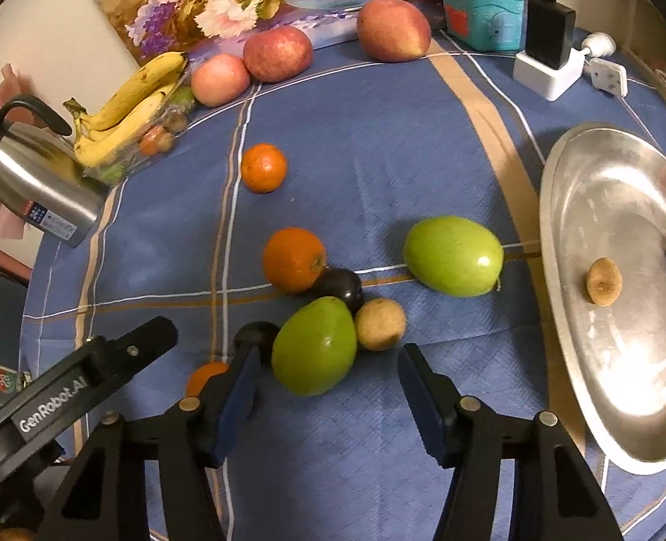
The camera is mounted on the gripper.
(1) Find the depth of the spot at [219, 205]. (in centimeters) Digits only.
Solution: 21.5
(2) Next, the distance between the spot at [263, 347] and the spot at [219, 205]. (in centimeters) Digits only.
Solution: 13.2
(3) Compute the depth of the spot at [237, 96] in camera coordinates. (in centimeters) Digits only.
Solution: 28.0
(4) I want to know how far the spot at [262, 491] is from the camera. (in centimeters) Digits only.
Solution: 12.8
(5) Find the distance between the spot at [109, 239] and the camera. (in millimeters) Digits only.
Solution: 261
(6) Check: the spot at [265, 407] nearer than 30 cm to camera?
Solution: yes
